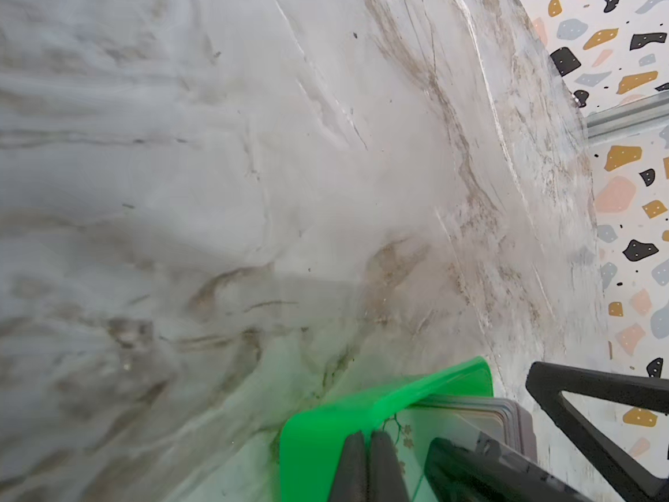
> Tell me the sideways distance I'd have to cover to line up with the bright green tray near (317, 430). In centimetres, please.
Something like 1.4 centimeters left.
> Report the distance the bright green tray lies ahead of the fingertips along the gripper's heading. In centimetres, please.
1.2 centimeters or so.
